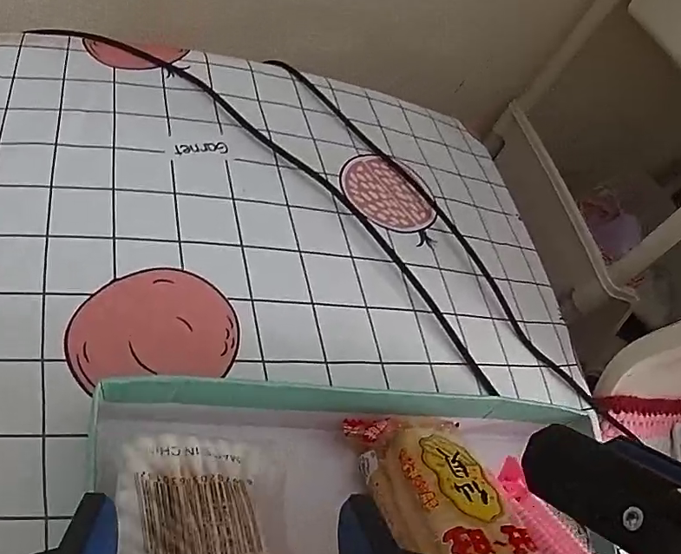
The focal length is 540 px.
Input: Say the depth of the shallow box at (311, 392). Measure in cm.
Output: 17.9
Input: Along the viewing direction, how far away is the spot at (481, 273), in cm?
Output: 31.7
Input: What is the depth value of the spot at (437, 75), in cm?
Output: 46.8
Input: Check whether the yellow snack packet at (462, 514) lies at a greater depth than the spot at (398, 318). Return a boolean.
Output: False
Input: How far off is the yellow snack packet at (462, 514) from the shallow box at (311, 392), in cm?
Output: 6.6
